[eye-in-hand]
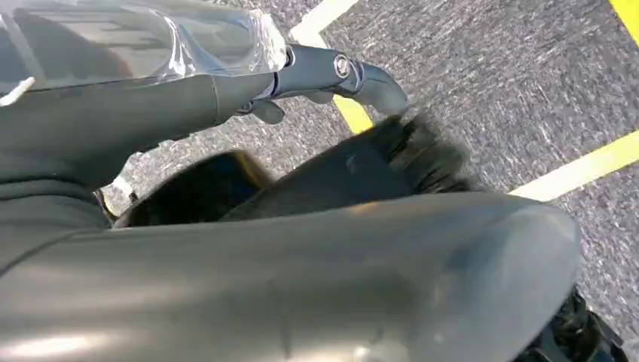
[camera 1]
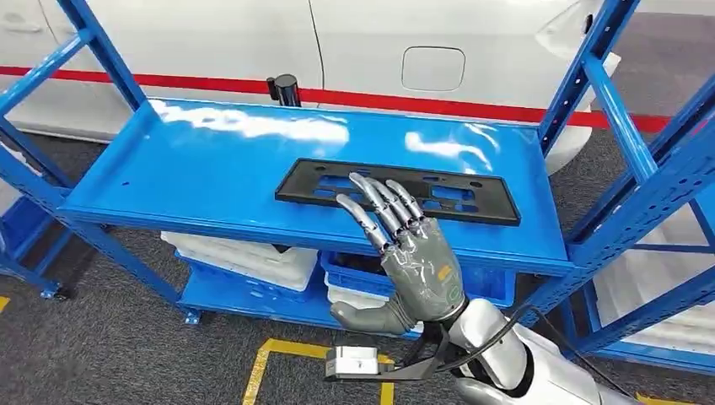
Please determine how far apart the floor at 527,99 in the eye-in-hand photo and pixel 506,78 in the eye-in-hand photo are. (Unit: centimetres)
4.5

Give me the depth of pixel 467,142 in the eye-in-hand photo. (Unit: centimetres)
53.8

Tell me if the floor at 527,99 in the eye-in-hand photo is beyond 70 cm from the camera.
no

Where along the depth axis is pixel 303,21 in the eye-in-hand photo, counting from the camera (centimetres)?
59.1

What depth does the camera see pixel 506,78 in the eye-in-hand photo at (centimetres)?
50.2

